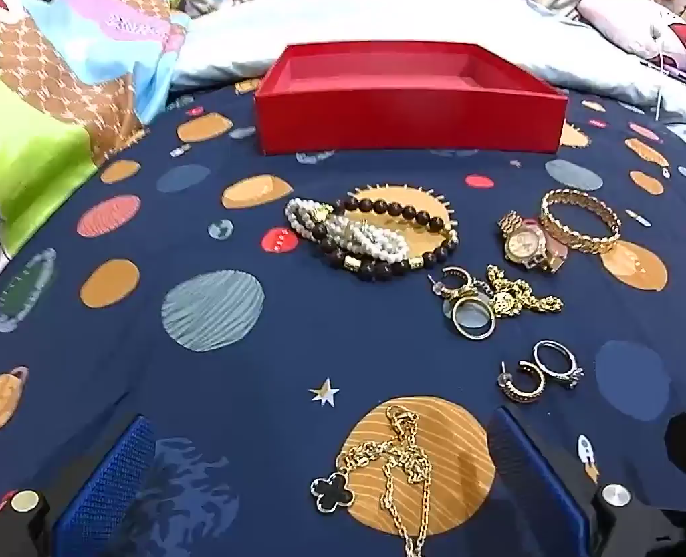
Pixel <265, 111> appears at a camera distance of 0.28m.
From the lens, pixel <39, 90> is about 0.30m away.
The distance from the camera to pixel <141, 15> is 0.53m.
Of pixel <44, 441> and pixel <43, 85>, the shallower in depth is pixel <44, 441>.
Pixel <176, 165> appears at a camera distance of 0.31m.
Pixel <176, 165> lies at a distance from pixel <141, 15> of about 0.47m.
Measured point to point, pixel <43, 85> and pixel <44, 441> are 0.37m apart.
The scene depth at pixel <276, 31> is 0.59m.
